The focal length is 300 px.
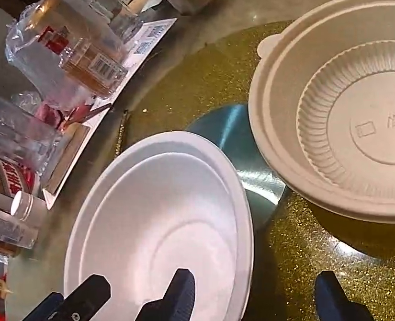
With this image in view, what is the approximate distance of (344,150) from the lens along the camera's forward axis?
0.514ft

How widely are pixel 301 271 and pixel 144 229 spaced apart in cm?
11.4

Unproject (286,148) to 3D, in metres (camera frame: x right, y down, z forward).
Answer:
(0.042, -0.006, 0.139)

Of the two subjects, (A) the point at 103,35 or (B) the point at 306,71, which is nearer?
(B) the point at 306,71

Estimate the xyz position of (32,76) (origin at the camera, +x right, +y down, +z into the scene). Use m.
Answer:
(-0.253, -0.134, 0.386)

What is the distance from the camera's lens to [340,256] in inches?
5.54

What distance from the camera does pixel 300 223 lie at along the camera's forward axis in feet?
0.539

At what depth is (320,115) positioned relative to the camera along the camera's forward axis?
0.568ft

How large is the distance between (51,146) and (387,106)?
45.2cm

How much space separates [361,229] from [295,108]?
81 mm

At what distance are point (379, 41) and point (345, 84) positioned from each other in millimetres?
40

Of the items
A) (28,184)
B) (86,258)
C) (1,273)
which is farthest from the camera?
(1,273)

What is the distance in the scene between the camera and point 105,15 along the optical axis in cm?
41.6

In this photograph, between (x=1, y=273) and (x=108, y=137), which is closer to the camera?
(x=108, y=137)

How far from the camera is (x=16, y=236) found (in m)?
0.363

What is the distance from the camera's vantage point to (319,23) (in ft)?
0.526

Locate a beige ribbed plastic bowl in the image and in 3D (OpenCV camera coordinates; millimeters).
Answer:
(390,110), at (113, -35, 148)

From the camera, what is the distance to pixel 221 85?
10.40 inches
